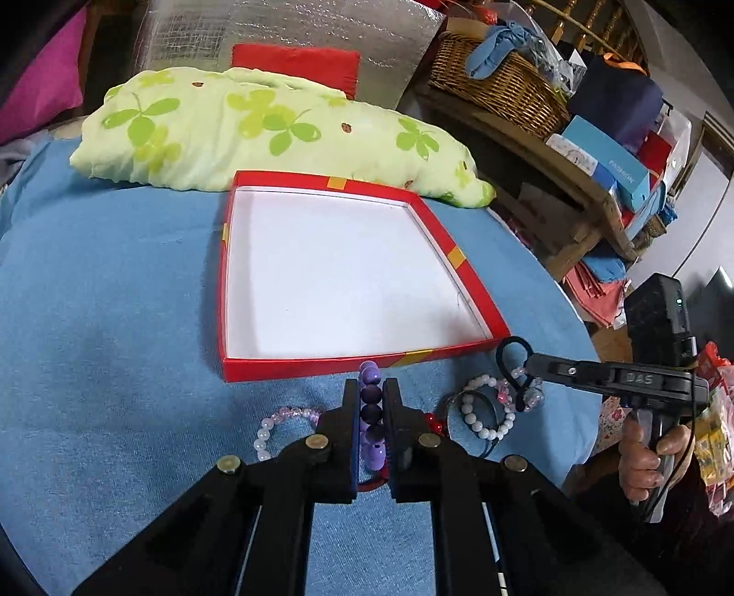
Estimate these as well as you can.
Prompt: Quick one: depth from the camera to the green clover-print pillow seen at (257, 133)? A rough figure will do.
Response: ~12 inches

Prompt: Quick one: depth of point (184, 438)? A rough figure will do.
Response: ~5 inches

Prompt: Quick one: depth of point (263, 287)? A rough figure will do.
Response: ~9 inches

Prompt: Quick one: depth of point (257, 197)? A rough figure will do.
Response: ~12 inches

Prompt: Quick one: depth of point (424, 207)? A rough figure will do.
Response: ~15 inches

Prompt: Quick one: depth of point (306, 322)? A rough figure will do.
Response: ~9 inches

